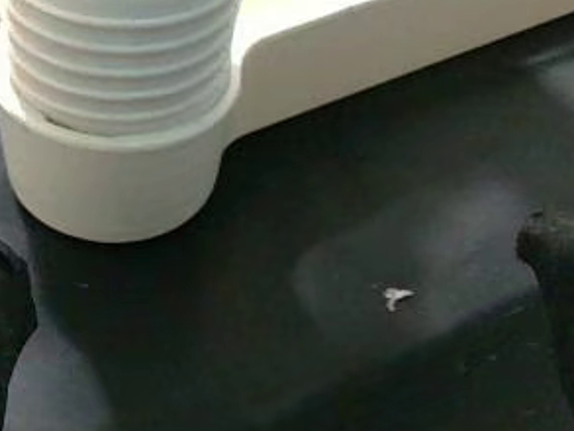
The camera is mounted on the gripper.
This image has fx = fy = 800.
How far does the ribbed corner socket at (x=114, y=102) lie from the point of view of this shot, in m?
~0.156 meters
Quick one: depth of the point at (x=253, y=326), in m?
~0.188 meters
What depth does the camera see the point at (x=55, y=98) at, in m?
~0.158 meters
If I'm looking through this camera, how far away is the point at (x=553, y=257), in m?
~0.102 meters
